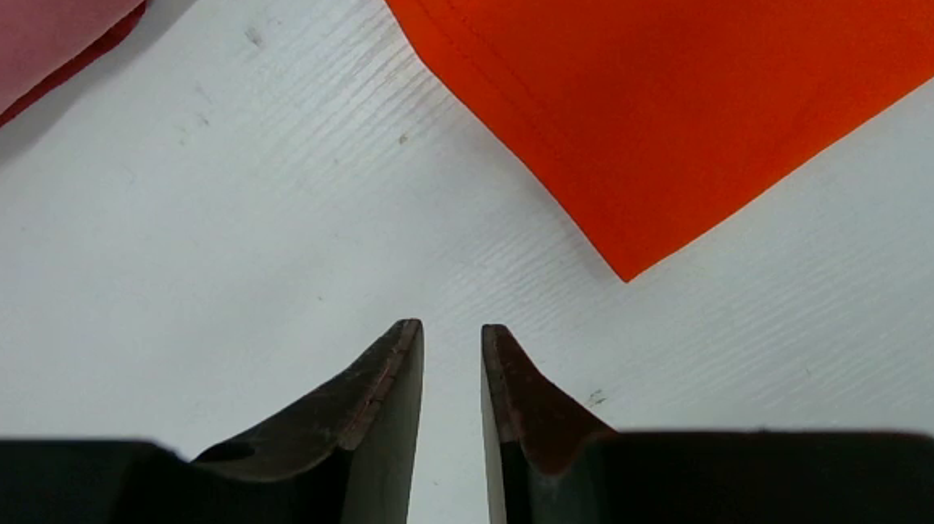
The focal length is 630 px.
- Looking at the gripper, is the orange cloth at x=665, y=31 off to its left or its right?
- right
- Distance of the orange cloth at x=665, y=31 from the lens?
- 8.0 inches
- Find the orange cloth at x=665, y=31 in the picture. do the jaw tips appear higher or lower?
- lower
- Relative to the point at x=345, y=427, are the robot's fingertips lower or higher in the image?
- higher
